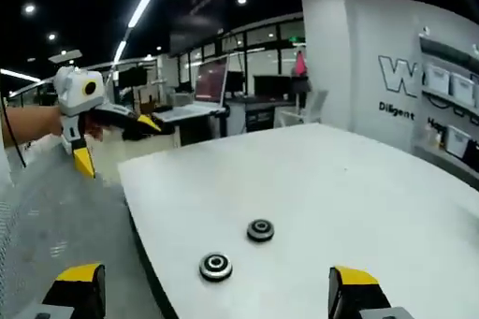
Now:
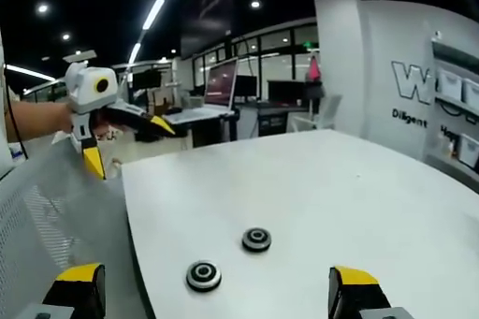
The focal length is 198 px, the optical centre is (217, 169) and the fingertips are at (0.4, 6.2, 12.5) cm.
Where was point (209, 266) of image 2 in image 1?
[220, 257]
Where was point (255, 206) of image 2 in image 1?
[254, 199]
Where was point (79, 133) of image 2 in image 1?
[69, 134]
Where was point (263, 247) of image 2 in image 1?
[266, 237]
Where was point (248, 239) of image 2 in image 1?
[253, 229]
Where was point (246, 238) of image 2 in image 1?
[251, 228]
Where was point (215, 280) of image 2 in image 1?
[226, 270]
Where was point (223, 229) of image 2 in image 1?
[226, 222]
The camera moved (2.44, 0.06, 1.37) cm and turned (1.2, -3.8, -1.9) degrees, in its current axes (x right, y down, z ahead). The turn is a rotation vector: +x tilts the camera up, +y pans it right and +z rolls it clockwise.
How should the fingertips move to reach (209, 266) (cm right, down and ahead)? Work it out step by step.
In image 1: (220, 257)
Lens distortion: small
Without the rotation = (220, 257) rotated by (-1.2, 3.8, 1.9) degrees = (230, 263)
Disparity in x = 230 - 209 = 21 px
Pixels from centre = 230 - 217 = 13 px
Depth = (focal length × move right - pixels from centre × move ahead) / disparity = (198 × 2.44 - 13 × 1.37) / 21 = (483.12 - 17.81) / 21 = 465.31 / 21 = 22.2 cm
Right of the camera ≈ -1.0 cm
Down from the camera ≈ 11.8 cm
From the fingertips = (right, down, depth) - fingertips = (-1.0, 11.8, 22.2) - (0.4, 6.2, 12.5) = (-1.4, 5.6, 9.7) cm
Between the fingers? no
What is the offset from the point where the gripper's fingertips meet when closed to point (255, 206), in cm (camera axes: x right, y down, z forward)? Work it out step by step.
In image 1: (254, 199)
Lens distortion: too large to triangulate
Depth ≈ 37.7 cm
Right of the camera ≈ 7.5 cm
Down from the camera ≈ 7.1 cm
From the fingertips = (right, down, depth) - fingertips = (7.5, 7.1, 37.7) - (0.4, 6.2, 12.5) = (7.1, 0.9, 25.2) cm
Between the fingers? no
